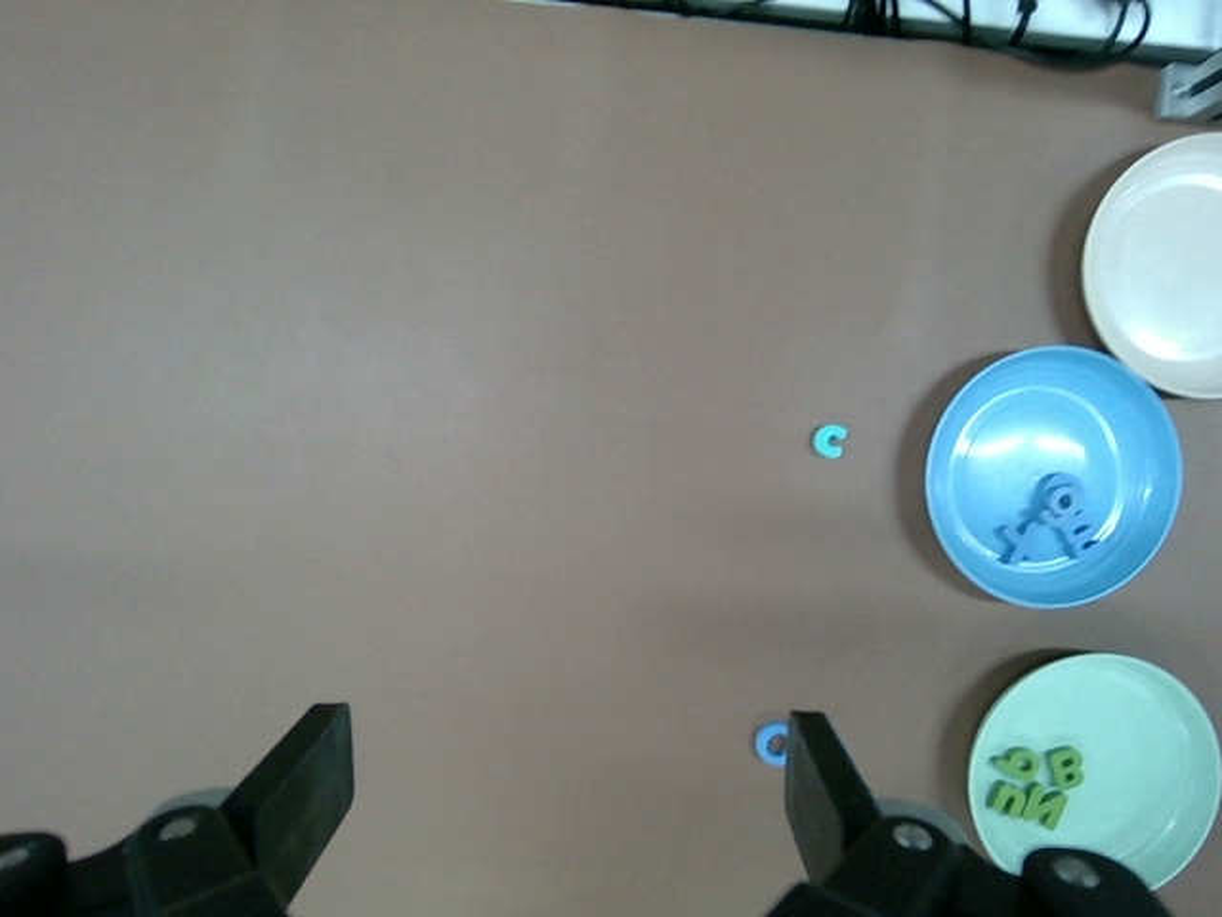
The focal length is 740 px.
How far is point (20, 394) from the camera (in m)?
0.551
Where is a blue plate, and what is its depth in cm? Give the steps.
Location: (1054, 469)
Edge pixels: (1053, 346), (1053, 606)
Size in the image = 606 − 346 = 260 px
Physical size ≈ 19.9 cm
Depth = focal length × physical size / size in the image = 740 × 19.9 / 260 = 56.6 cm
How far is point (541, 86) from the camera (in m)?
0.557
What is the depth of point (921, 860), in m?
0.099
